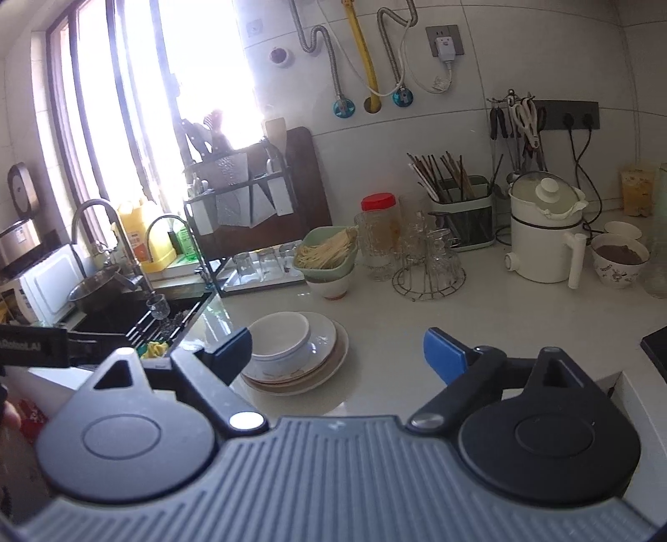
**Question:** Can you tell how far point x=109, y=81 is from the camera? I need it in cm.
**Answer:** Approximately 83.6cm.

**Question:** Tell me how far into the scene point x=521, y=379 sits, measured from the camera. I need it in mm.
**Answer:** Approximately 77mm.

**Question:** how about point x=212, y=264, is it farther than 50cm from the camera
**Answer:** Yep.

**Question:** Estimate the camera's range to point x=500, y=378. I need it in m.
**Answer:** Approximately 0.075m.

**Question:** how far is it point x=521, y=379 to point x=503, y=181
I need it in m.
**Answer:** Approximately 0.799m.

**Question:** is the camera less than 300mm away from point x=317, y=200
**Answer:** Nope.

